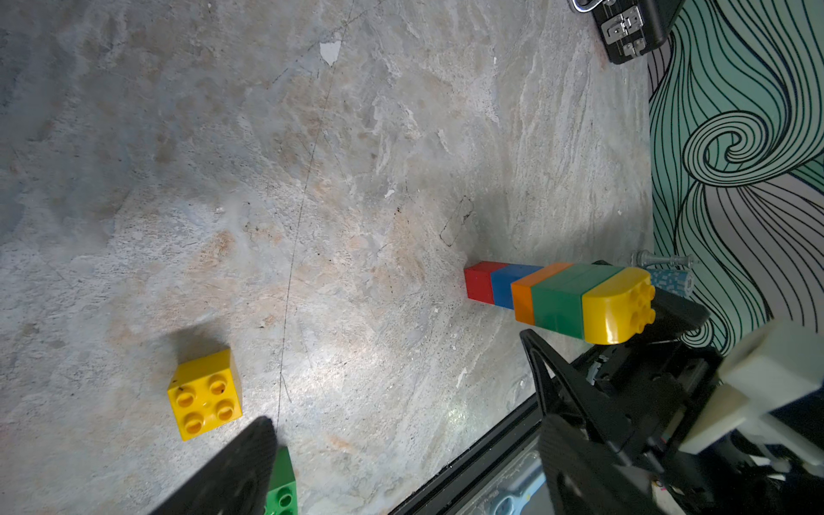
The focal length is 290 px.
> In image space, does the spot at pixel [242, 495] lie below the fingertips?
Yes.
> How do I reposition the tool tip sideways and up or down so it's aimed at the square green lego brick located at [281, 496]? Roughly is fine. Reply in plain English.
Move the gripper 0.09 metres left and 0.13 metres down.
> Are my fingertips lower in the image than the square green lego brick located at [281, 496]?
No.
